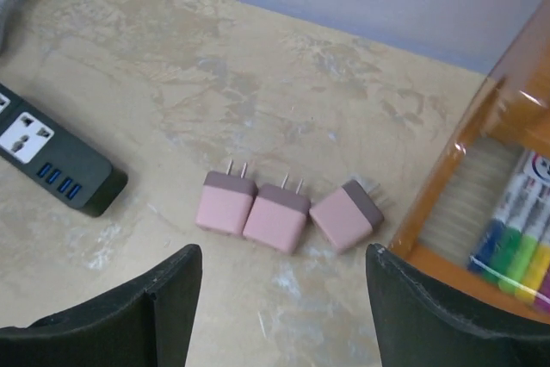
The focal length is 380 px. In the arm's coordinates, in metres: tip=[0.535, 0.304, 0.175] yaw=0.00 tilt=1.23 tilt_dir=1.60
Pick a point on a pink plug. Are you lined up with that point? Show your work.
Pink plug: at (279, 213)
Spot straight below the gripper: (298, 295)
Error right in the picture ≈ -0.013 m
Error up in the picture ≈ 0.059 m
Picture right, in the arm's axes = (cos(yaw), sin(yaw)) = (cos(0.00), sin(0.00)) = (1.000, 0.000)
Picture up, in the arm's axes = (-sin(yaw), cos(yaw)) = (0.000, 1.000)
Move = error right × picture right + error up × picture up = -0.013 × (1.000, 0.000) + 0.059 × (0.000, 1.000) = (-0.013, 0.059) m
Target = tip + move = (0.535, 0.304) + (-0.013, 0.059) = (0.522, 0.363) m
Length of the move = √((-0.013)² + 0.059²) = 0.060 m
Lined up (within 0.02 m)? 0.060 ≥ 0.02, so no
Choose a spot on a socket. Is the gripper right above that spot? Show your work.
Socket: at (66, 167)
Spot straight below the gripper: (298, 295)
Error right in the picture ≈ -0.184 m
Error up in the picture ≈ 0.098 m
Picture right, in the arm's axes = (cos(yaw), sin(yaw)) = (cos(0.00), sin(0.00)) = (1.000, 0.000)
Picture up, in the arm's axes = (-sin(yaw), cos(yaw)) = (0.000, 1.000)
Move = error right × picture right + error up × picture up = -0.184 × (1.000, 0.000) + 0.098 × (0.000, 1.000) = (-0.184, 0.098) m
Target = tip + move = (0.535, 0.304) + (-0.184, 0.098) = (0.351, 0.402) m
Length of the move = √((-0.184)² + 0.098²) = 0.208 m
Lined up (within 0.02 m)? 0.208 ≥ 0.02, so no
